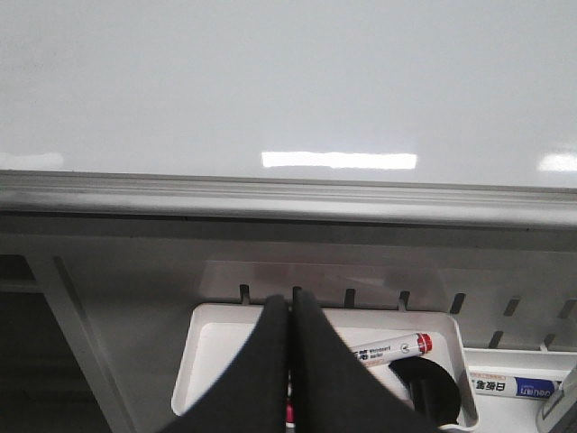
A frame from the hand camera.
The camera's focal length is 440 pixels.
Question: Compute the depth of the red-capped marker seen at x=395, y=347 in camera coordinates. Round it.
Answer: 13 inches.

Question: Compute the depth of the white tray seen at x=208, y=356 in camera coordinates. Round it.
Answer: 13 inches.

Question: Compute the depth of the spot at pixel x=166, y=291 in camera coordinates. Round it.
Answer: 13 inches.

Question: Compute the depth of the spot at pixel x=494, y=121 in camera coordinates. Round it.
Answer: 9 inches.

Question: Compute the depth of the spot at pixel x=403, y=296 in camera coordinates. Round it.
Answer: 13 inches.

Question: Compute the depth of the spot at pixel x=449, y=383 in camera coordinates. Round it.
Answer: 12 inches.

